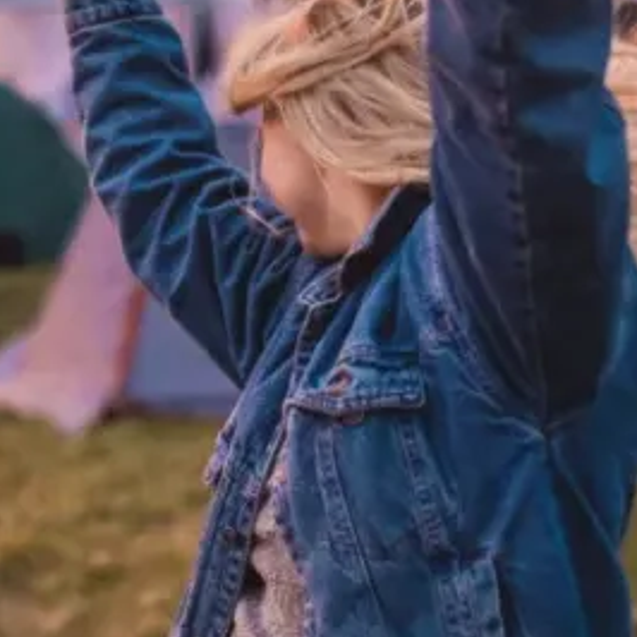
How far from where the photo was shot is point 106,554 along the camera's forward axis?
4.93m

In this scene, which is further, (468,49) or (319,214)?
(319,214)

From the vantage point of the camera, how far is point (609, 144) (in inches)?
47.5

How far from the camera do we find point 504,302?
1253 millimetres

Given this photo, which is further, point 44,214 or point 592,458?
point 44,214

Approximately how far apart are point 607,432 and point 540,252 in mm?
288

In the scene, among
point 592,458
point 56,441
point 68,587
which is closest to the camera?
point 592,458

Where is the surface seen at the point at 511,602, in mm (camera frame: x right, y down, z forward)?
(153, 225, 1384)

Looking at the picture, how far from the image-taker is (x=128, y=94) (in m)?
1.85

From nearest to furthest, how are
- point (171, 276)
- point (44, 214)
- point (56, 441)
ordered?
point (171, 276), point (56, 441), point (44, 214)

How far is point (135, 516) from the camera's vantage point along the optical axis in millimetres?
5311

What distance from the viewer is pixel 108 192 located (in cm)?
184

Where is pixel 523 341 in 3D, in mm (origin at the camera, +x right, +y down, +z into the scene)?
(152, 17, 1279)

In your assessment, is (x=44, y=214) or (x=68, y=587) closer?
(x=68, y=587)

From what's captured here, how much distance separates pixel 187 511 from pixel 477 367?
13.4ft

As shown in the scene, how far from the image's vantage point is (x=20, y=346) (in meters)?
7.01

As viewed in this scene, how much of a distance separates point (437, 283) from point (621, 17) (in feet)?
3.11

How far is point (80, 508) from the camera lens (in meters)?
5.36

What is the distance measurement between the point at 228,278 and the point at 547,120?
67 cm

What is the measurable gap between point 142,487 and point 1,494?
1.48 ft

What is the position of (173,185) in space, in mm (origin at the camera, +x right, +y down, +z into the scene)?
(-153, -141, 1820)

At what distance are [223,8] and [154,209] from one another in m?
16.5

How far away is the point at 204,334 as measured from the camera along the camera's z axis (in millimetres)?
1817
